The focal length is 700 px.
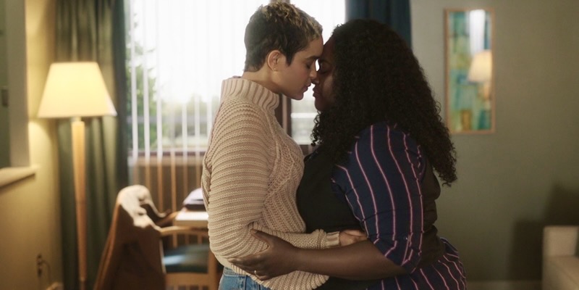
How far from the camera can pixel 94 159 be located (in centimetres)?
450

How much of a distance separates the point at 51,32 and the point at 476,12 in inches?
108

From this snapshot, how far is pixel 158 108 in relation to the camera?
457 centimetres

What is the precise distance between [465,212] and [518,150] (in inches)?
21.3

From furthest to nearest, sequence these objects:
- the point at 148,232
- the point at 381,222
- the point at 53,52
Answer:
the point at 53,52 > the point at 148,232 > the point at 381,222

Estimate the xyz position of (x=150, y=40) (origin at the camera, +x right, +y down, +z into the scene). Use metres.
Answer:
(-0.91, -0.68, 4.54)

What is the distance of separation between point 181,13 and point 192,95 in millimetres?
535

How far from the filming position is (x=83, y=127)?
163 inches

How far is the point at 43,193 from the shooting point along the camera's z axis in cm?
429

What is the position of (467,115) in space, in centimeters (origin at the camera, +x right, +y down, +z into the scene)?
(118, -19, 461)

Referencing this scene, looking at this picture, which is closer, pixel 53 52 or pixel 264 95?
pixel 264 95

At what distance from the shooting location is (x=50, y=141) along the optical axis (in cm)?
442

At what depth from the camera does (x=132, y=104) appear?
4.57 metres

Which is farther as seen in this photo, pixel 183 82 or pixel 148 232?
pixel 183 82

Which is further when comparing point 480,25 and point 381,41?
point 480,25

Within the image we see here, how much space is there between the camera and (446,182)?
70.4 inches

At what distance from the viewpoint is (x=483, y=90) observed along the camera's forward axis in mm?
4605

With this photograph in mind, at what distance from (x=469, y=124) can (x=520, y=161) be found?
0.42 metres

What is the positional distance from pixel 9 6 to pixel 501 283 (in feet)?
11.7

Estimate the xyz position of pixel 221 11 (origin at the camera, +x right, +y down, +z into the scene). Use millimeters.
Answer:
(-440, -869, 4527)

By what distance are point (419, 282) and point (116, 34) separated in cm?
336

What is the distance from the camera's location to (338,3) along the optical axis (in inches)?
181

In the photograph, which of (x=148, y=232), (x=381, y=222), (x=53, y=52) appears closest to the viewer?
(x=381, y=222)
